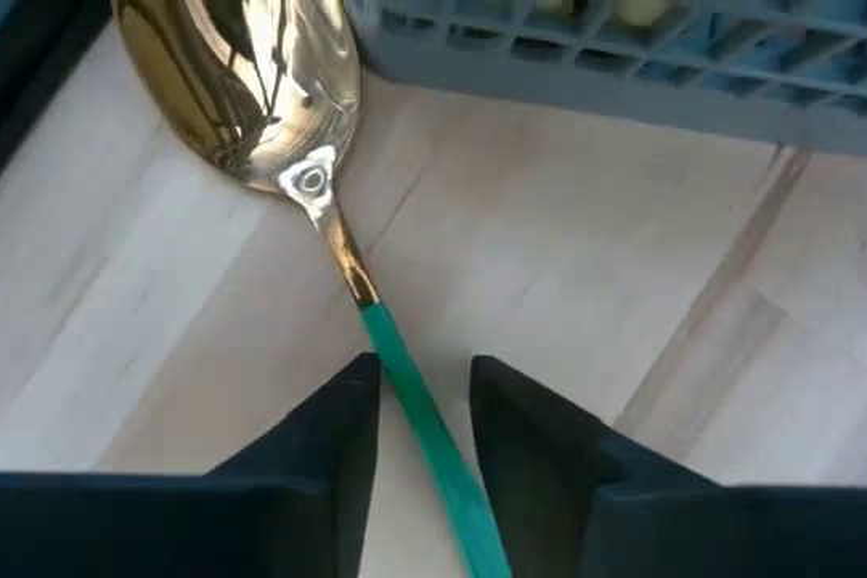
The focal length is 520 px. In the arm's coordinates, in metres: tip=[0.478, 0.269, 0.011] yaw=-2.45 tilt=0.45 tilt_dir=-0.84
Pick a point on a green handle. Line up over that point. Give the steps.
Green handle: at (463, 498)
Going straight down, the gripper lands at: (421, 384)
Gap right in the image ~ 0.008 m
Gap up in the image ~ -0.021 m
Image right, in the arm's axes = (cos(yaw), sin(yaw)) = (cos(-2.45), sin(-2.45)) = (-0.770, -0.638)
Image up, in the arm's axes = (-sin(yaw), cos(yaw)) = (0.638, -0.770)
Move = gap right * image right + gap up * image up = 0.008 * (-0.770, -0.638) + (-0.021) * (0.638, -0.770) = (-0.020, 0.011) m
Target = tip + move = (0.478, 0.269) + (-0.020, 0.011) = (0.458, 0.280) m
Distance to move = sqrt((-0.020)**2 + 0.011**2) = 0.023 m
Lined up to begin with (within 0.02 m)? 0.023 >= 0.02, so no
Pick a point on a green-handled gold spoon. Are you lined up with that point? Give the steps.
Green-handled gold spoon: at (246, 63)
Going straight down, the gripper lands at: (421, 384)
Gap right in the image ~ -0.032 m
Gap up in the image ~ 0.057 m
Image right, in the arm's axes = (cos(yaw), sin(yaw)) = (cos(-2.45), sin(-2.45)) = (-0.770, -0.638)
Image up, in the arm's axes = (-sin(yaw), cos(yaw)) = (0.638, -0.770)
Move = gap right * image right + gap up * image up = -0.032 * (-0.770, -0.638) + 0.057 * (0.638, -0.770) = (0.061, -0.023) m
Target = tip + move = (0.478, 0.269) + (0.061, -0.023) = (0.539, 0.246) m
Distance to move = sqrt(0.061**2 + (-0.023)**2) = 0.065 m
Lined up (within 0.02 m)? 0.065 >= 0.02, so no
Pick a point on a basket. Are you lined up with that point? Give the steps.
Basket: at (748, 69)
Going straight down, the gripper lands at: (421, 384)
Gap right in the image ~ 0.051 m
Gap up in the image ~ 0.052 m
Image right, in the arm's axes = (cos(yaw), sin(yaw)) = (cos(-2.45), sin(-2.45)) = (-0.770, -0.638)
Image up, in the arm's axes = (-sin(yaw), cos(yaw)) = (0.638, -0.770)
Move = gap right * image right + gap up * image up = 0.051 * (-0.770, -0.638) + 0.052 * (0.638, -0.770) = (-0.006, -0.073) m
Target = tip + move = (0.478, 0.269) + (-0.006, -0.073) = (0.472, 0.196) m
Distance to move = sqrt((-0.006)**2 + (-0.073)**2) = 0.073 m
Lined up (within 0.02 m)? 0.073 >= 0.02, so no
